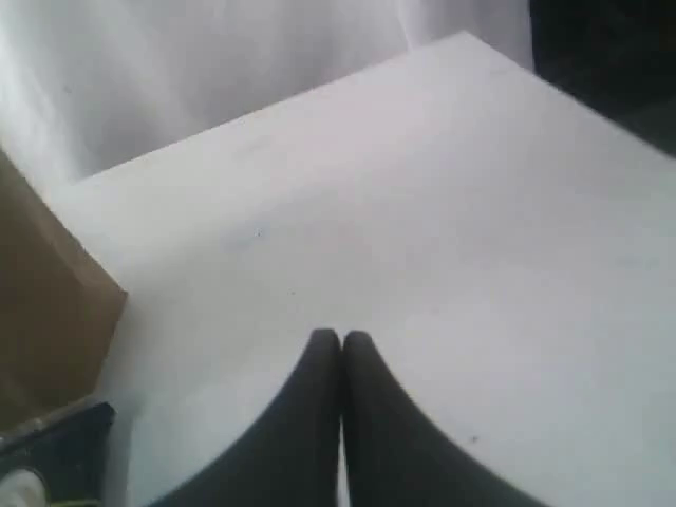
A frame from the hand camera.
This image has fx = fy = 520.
shallower of the point at (576, 49) and the point at (293, 147) = The point at (293, 147).
depth of the point at (71, 23) = 27.0 inches.
proximity winner the point at (294, 221) vs the point at (448, 398) = The point at (448, 398).
which farther the point at (669, 173) or the point at (584, 113) = The point at (584, 113).
Distance (the point at (576, 49), the point at (71, 23)) = 67.9 inches.
